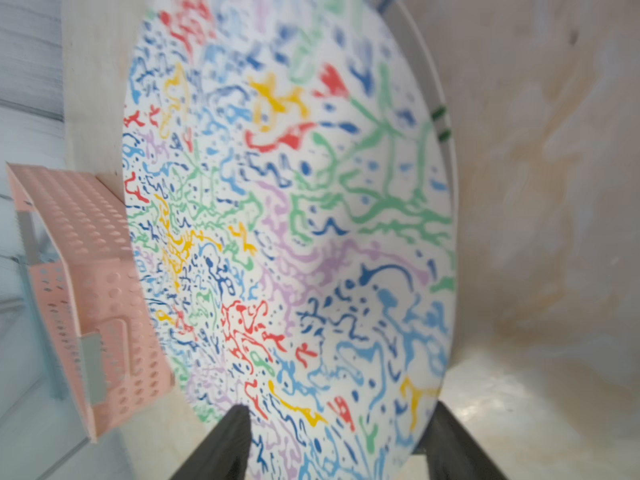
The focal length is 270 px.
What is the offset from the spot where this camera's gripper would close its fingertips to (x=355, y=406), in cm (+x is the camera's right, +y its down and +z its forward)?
(0.8, 0.3, 0.5)

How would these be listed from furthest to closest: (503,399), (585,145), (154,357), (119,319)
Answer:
(154,357) → (119,319) → (503,399) → (585,145)

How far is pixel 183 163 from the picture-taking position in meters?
0.160

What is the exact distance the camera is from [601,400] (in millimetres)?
78

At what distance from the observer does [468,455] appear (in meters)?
0.062

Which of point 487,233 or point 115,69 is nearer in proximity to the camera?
point 487,233

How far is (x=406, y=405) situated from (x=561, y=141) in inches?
3.45

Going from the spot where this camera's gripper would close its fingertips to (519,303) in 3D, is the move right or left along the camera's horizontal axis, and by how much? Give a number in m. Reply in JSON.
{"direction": "right", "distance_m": 0.064}

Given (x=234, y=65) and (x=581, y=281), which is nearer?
(x=581, y=281)

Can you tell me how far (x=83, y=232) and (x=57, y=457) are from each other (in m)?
0.636

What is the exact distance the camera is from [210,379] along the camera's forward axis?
0.172m

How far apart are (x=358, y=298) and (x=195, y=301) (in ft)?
0.407

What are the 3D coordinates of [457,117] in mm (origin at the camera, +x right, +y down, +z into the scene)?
(49, -40, 94)

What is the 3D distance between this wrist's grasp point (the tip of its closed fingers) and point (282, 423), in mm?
46

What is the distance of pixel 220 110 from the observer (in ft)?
0.428

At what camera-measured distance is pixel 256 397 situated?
139 millimetres

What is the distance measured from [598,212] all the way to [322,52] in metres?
0.094

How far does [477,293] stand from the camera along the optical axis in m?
0.098

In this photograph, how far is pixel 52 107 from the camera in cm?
46.7

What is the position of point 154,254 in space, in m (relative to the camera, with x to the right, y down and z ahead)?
(-0.117, 0.010, 0.198)

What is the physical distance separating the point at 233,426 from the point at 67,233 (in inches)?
10.27

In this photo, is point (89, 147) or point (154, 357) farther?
point (89, 147)

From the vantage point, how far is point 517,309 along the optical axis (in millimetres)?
90

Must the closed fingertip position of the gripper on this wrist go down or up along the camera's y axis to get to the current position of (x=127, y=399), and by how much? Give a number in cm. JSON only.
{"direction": "down", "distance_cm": 10.1}

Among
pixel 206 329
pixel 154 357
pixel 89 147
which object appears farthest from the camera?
pixel 89 147

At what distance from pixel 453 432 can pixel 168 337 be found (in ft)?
0.653

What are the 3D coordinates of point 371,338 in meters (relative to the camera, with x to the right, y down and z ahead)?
(0.018, 0.032, 0.090)
